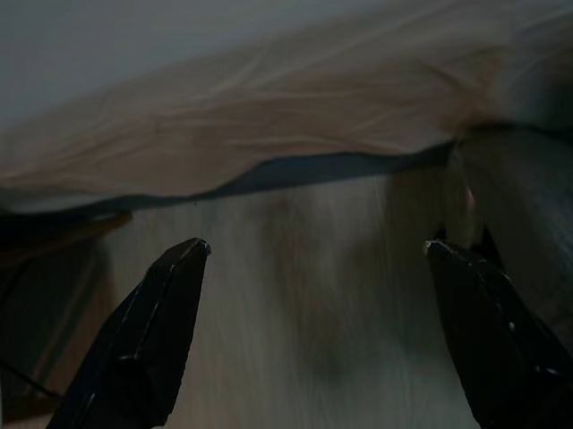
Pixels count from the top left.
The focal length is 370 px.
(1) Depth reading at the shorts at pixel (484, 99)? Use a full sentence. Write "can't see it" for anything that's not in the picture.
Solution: can't see it
(2) If I'm looking through this camera, how far away is the pale wooden floor at pixel (296, 296)? Use a full sentence. Write "can't see it" for anything that's not in the picture.
Solution: The pale wooden floor at pixel (296, 296) sits 65 centimetres from the camera.
